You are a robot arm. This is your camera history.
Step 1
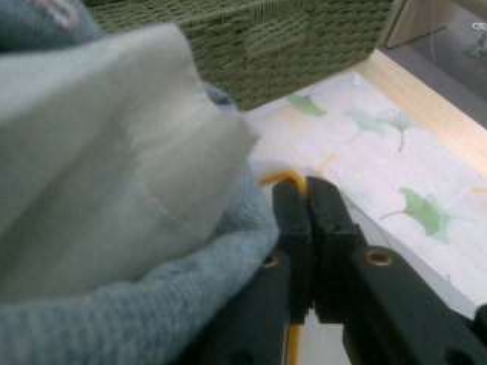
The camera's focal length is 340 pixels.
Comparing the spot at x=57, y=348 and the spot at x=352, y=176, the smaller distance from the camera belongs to the spot at x=57, y=348.
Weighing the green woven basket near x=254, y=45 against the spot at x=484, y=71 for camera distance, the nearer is the green woven basket near x=254, y=45.
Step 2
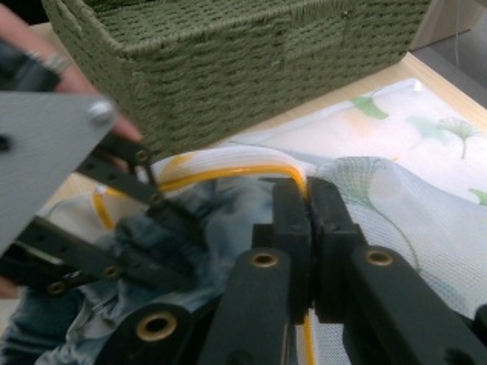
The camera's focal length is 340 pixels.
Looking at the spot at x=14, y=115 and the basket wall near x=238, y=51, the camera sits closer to the spot at x=14, y=115.
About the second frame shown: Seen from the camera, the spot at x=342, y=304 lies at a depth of 8 cm.
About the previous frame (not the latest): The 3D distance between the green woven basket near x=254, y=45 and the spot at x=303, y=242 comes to 27 cm.
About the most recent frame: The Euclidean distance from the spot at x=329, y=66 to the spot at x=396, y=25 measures 11 cm.
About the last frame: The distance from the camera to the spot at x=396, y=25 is 37 cm.
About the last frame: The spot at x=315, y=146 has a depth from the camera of 34 cm.
